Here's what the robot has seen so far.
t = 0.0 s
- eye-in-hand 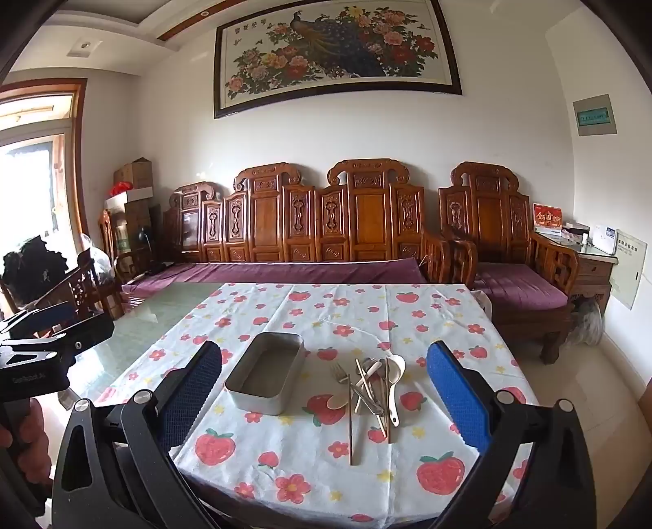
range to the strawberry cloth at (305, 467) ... 1.0 ft
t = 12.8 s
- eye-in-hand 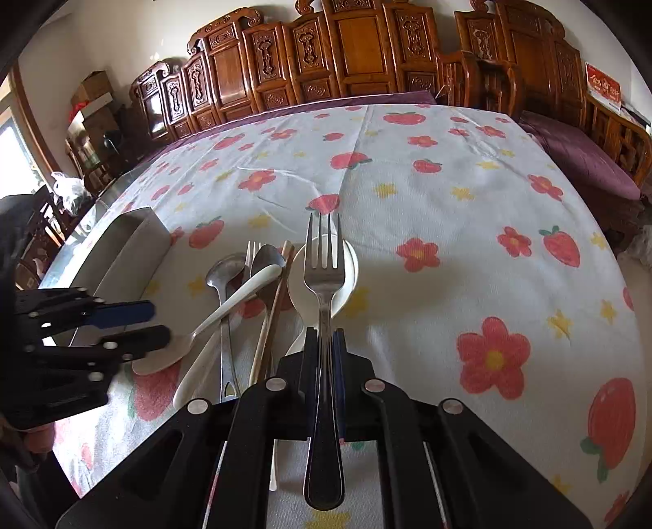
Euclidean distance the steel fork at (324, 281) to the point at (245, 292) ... 0.2 ft
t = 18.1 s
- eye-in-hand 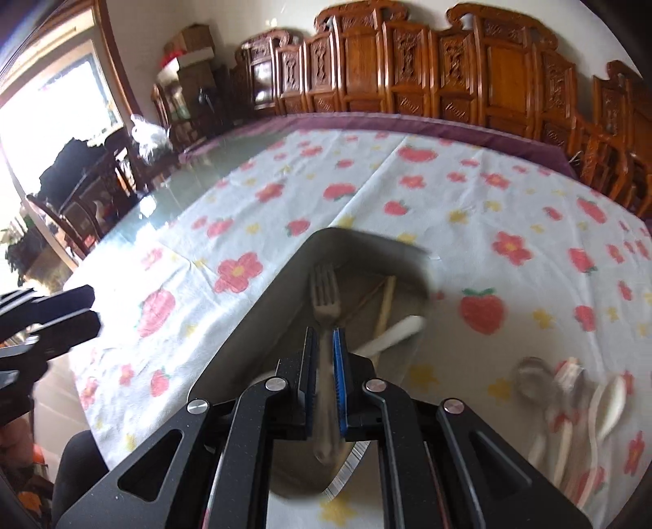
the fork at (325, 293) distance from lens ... 0.8 ft
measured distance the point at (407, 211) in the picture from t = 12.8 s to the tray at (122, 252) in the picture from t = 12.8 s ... 1.0 ft
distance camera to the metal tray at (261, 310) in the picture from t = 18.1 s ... 0.6 ft
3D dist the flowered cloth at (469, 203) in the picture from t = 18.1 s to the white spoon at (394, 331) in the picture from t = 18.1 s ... 0.8 ft
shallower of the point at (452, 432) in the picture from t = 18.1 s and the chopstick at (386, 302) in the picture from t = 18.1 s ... The point at (452, 432) in the picture from t = 18.1 s
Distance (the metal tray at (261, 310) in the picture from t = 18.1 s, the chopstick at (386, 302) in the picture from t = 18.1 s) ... 0.4 ft
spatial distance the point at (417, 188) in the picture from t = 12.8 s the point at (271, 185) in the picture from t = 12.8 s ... 0.6 ft
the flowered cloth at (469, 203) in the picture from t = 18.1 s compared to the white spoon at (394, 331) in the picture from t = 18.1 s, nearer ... The white spoon
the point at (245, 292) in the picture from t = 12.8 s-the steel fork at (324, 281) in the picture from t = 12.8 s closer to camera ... The steel fork at (324, 281) in the picture from t = 12.8 s
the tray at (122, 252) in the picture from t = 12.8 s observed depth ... 0.7 ft
